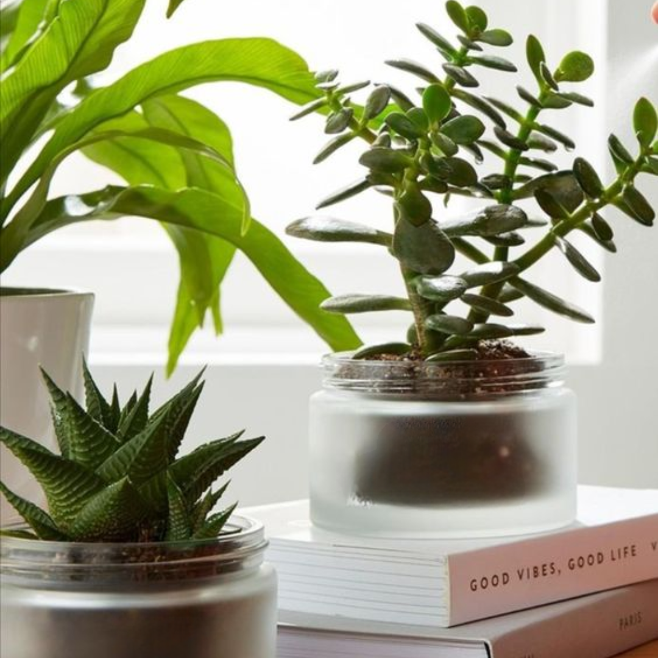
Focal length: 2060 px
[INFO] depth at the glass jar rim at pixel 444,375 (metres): 0.71
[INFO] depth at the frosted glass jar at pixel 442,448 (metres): 0.70
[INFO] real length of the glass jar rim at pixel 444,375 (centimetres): 8
